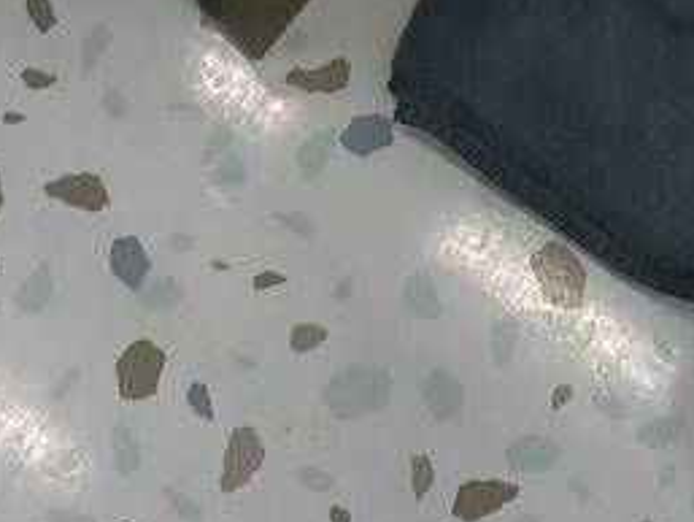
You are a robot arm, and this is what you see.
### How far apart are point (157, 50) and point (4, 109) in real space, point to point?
About 5.0 centimeters apart.

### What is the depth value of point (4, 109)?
Roughly 34.5 centimeters from the viewpoint.

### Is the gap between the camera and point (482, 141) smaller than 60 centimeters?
yes

